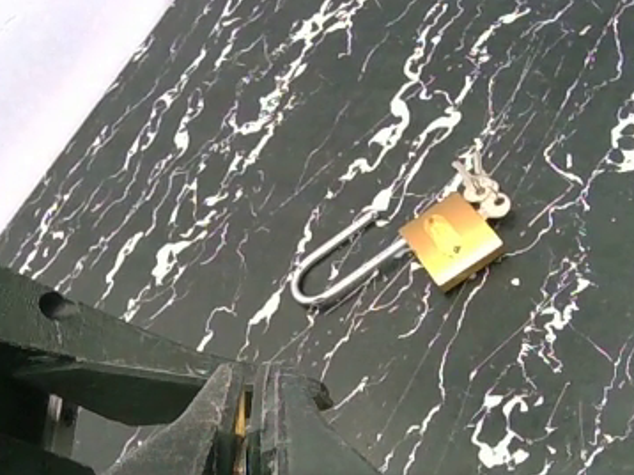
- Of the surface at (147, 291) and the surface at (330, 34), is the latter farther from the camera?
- yes
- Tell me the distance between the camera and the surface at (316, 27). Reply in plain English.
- The distance from the camera to the surface at (316, 27) is 65.5 cm.
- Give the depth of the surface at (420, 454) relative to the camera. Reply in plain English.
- The distance from the camera to the surface at (420, 454) is 36.9 cm.
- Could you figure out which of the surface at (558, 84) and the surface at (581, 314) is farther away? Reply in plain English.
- Given the surface at (558, 84) and the surface at (581, 314), the farther one from the lens is the surface at (558, 84).
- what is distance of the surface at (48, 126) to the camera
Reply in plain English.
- The surface at (48, 126) is at a depth of 76.4 cm.
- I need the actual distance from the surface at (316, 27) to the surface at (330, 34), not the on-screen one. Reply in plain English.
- In the real scene, the surface at (316, 27) and the surface at (330, 34) are separated by 2.4 cm, point to point.
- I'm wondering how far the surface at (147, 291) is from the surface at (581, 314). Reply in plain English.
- The segment joining the surface at (581, 314) and the surface at (147, 291) has a length of 33.0 cm.
